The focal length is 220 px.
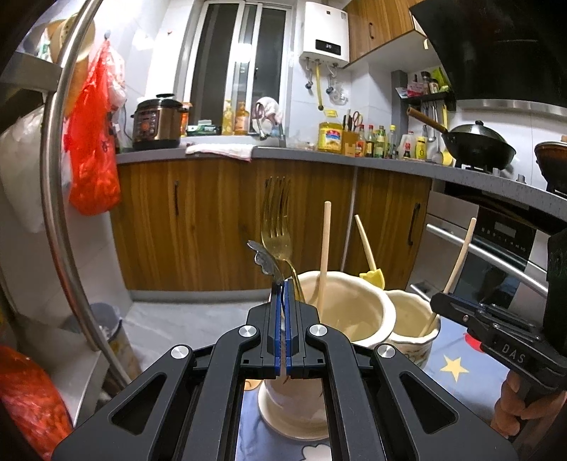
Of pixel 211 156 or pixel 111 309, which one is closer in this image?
pixel 111 309

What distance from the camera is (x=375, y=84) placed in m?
1.16

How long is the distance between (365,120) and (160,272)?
60.44 inches

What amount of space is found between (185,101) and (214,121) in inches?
11.59

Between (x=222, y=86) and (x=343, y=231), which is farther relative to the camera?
(x=222, y=86)

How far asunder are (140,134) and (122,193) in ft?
0.94

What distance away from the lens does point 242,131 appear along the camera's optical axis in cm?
137.5

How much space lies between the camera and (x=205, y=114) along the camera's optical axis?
1345 mm

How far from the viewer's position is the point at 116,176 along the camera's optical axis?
0.62 m

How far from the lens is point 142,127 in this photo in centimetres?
76.8

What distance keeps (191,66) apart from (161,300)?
5.390 feet

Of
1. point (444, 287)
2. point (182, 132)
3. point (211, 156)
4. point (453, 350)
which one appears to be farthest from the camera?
point (182, 132)

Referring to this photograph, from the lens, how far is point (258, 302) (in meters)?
1.16

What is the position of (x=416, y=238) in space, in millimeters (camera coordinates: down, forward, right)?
(12, 649, 454)

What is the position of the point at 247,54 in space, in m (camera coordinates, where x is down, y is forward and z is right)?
(-1.411, 1.262, -0.287)

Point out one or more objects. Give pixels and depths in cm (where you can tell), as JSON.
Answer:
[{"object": "grey speckled counter", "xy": [301, 154], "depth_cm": 91.2}, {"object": "dark sliding window", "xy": [245, 60]}, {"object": "white wall-mounted water heater", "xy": [326, 32]}]

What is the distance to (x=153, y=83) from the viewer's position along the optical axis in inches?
37.43

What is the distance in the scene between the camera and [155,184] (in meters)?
0.81
